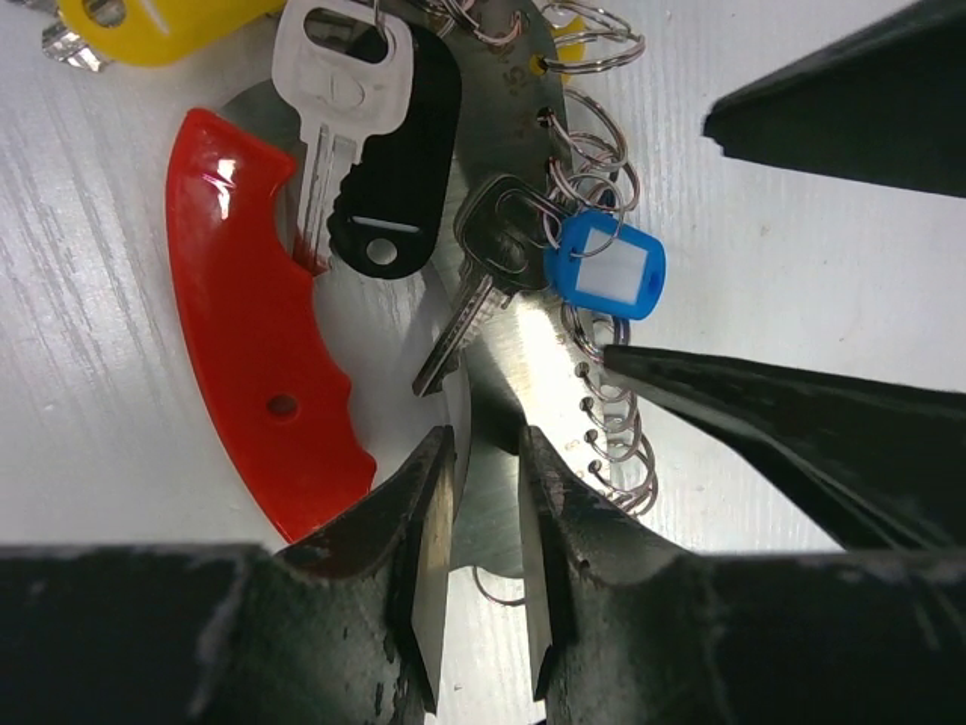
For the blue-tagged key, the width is 2.1 centimetres.
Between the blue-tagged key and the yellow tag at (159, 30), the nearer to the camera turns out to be the yellow tag.
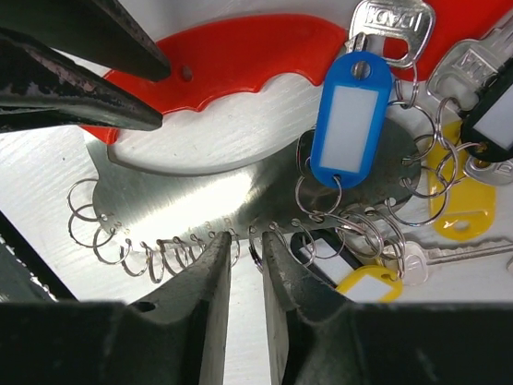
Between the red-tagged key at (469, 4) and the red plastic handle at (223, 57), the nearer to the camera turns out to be the red-tagged key.
